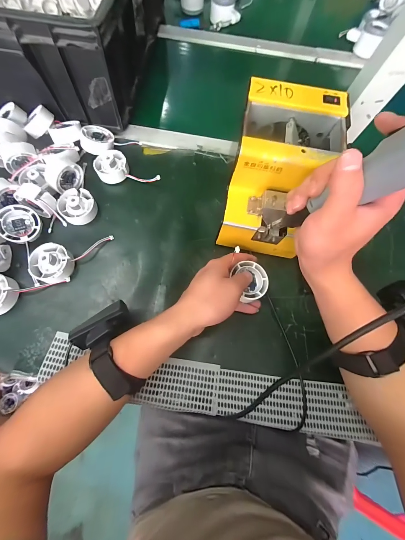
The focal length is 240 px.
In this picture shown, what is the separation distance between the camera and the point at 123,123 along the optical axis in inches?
16.53

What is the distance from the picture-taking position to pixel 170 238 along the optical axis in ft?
1.223

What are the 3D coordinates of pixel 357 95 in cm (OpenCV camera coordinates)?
(20.5, -23.6, 30.7)

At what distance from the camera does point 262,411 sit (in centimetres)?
31.6

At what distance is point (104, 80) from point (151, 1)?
0.333 m

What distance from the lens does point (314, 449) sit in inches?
18.34

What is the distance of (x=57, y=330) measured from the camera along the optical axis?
32.2 centimetres

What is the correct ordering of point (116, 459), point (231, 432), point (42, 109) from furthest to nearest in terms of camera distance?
point (116, 459), point (231, 432), point (42, 109)

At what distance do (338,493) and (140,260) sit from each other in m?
0.500

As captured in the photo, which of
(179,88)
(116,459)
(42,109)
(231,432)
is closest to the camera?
(42,109)

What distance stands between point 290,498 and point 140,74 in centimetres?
82.6

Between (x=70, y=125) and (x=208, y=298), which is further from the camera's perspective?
(x=70, y=125)

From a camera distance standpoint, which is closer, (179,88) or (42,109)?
(42,109)

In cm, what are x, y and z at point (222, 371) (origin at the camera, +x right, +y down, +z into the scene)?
(2.5, 13.0, 32.6)

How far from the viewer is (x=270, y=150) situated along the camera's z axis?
0.252m

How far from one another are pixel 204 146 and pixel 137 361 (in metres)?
0.386

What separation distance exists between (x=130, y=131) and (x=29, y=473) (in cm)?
50.2

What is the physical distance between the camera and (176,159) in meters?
0.414

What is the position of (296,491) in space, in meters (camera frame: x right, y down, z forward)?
(0.145, 0.344, 0.414)

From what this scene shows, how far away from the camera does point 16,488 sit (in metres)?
0.233

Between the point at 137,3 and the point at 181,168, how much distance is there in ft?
1.066

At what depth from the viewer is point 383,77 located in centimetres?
27.8
